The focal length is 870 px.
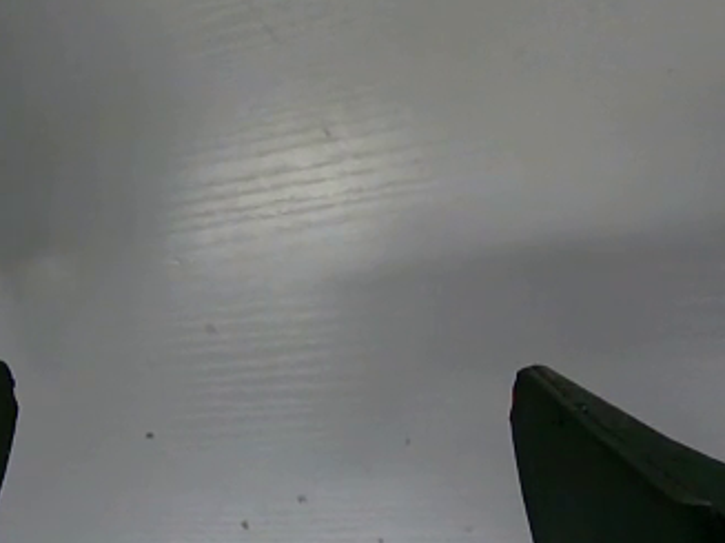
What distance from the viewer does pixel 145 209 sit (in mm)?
278

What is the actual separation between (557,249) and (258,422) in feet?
0.354

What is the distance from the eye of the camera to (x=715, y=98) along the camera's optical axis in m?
0.246

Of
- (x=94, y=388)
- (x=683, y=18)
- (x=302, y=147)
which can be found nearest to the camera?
(x=683, y=18)

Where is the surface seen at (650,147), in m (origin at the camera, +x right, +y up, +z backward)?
(0.080, 0.035, -0.250)

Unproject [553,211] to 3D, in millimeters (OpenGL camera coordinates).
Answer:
(54, 17, -257)

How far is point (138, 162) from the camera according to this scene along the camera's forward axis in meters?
0.277

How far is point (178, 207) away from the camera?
276 mm

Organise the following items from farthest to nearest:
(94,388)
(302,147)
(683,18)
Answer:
(94,388), (302,147), (683,18)

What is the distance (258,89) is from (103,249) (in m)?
0.074

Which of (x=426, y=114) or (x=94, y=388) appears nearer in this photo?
(x=426, y=114)

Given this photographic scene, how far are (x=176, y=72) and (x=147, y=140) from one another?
0.078 feet

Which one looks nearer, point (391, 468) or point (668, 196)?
point (668, 196)

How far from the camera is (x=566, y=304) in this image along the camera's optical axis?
0.850ft

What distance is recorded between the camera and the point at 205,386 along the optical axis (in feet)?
0.925

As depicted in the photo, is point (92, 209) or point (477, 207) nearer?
point (477, 207)

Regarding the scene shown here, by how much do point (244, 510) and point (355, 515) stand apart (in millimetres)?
37

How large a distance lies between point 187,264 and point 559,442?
0.581 feet

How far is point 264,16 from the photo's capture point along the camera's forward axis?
26.5 centimetres

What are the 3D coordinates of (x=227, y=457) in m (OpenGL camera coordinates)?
(-0.045, -0.061, -0.283)

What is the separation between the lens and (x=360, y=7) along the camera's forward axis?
26.0 cm

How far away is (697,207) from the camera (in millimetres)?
250

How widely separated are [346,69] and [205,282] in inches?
3.16
